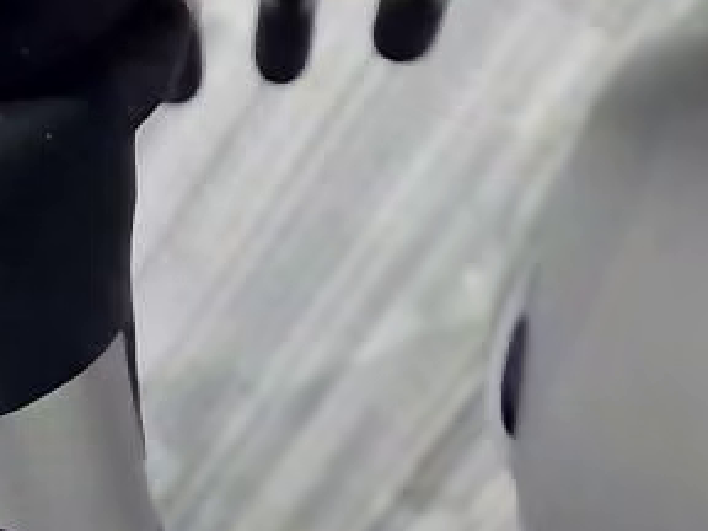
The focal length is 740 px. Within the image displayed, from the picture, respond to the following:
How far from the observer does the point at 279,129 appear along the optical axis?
25.57 inches

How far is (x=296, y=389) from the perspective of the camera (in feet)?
2.196

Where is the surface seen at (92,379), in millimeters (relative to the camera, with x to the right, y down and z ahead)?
(-26, 11, 72)

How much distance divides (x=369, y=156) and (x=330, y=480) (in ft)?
0.922

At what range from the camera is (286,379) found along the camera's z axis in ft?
2.202

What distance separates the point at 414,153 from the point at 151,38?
57.8 centimetres

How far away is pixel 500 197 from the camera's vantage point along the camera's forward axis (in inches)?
24.37

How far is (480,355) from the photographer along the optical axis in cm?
63.5

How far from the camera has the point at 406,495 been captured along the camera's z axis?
65.9cm

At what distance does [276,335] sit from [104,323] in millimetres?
603

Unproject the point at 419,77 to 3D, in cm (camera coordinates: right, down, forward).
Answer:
(5.3, -15.7, 62.1)

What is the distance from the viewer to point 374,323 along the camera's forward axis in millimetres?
650

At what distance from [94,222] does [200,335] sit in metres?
0.637

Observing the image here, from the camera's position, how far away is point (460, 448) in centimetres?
64.6

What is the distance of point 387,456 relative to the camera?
0.659 metres

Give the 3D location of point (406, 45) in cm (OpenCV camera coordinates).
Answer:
(1.4, -5.7, 19.1)

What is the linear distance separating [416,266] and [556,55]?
0.657 ft
